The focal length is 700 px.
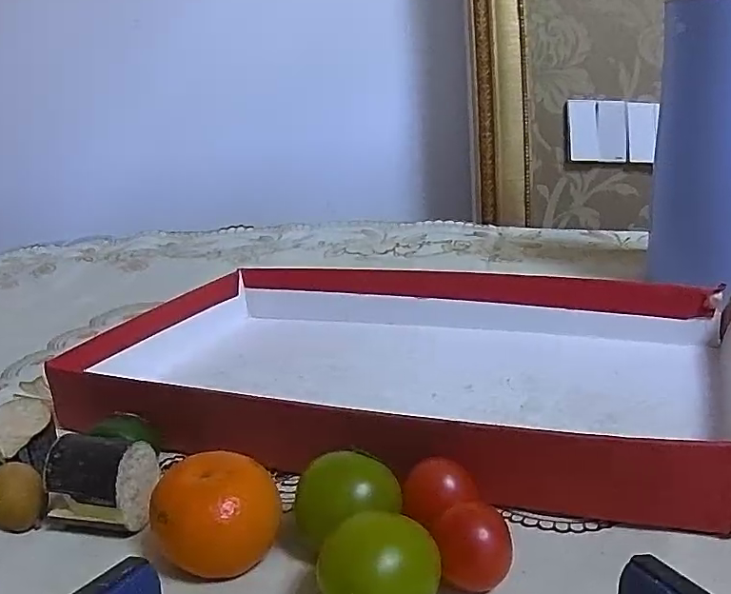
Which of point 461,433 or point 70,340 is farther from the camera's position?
point 70,340

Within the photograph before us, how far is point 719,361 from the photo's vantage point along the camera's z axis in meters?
0.347

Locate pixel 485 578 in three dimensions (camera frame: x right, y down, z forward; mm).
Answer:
(35, 80, 191)

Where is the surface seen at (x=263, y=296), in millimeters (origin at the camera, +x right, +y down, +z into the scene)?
(-69, -1, 482)

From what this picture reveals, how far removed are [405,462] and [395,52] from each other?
3.044ft

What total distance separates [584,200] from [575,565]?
86.7 centimetres

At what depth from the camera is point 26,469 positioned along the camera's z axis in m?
0.250

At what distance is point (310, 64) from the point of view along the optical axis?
3.538ft

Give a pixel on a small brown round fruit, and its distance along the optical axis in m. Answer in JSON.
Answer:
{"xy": [16, 495], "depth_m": 0.241}

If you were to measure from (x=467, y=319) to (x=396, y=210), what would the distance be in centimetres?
71.8

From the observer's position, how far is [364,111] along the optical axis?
1091 millimetres

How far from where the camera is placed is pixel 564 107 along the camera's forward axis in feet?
3.198

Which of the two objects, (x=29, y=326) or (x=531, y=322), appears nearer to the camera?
(x=531, y=322)

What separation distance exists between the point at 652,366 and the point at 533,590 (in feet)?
0.633

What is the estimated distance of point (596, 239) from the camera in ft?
2.270

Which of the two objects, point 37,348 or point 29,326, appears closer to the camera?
point 37,348

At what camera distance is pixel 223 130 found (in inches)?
43.74

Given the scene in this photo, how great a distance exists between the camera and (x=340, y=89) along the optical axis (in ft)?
3.558

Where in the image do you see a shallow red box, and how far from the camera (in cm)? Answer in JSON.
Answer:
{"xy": [400, 450], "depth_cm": 24.8}
